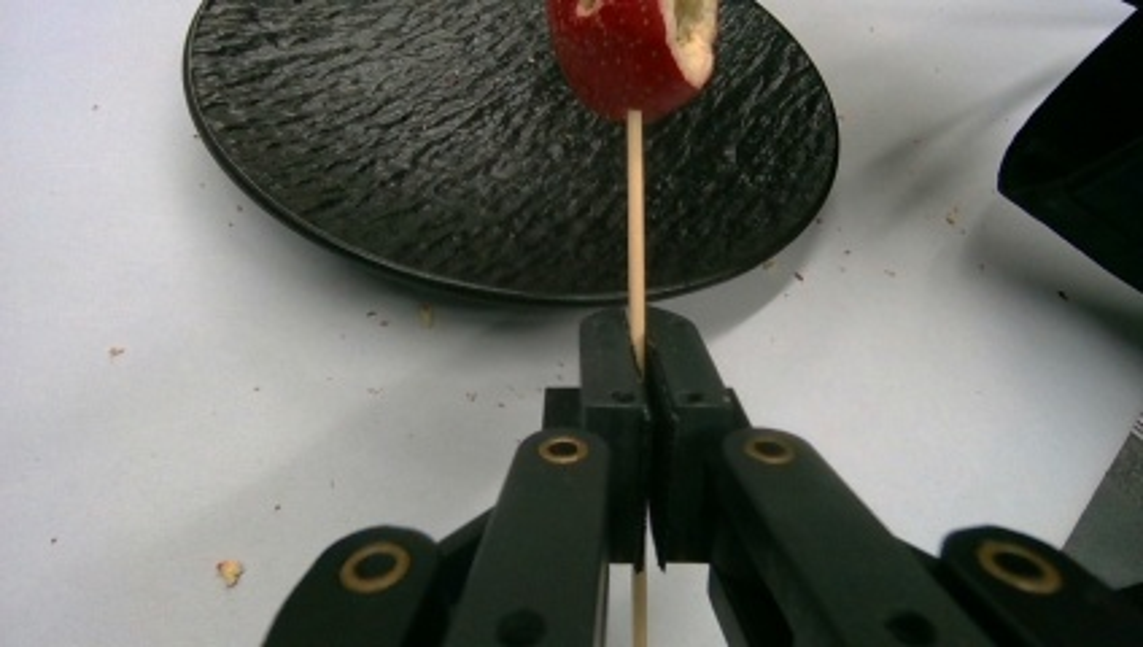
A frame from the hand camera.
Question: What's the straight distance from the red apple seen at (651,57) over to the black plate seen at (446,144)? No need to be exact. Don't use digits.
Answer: Nine centimetres

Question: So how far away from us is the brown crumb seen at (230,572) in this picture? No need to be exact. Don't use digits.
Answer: Twelve centimetres

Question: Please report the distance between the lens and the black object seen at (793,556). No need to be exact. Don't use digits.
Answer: Six centimetres

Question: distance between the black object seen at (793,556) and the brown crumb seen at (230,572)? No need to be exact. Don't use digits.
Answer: Eleven centimetres

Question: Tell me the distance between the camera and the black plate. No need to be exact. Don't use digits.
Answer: Eighteen centimetres

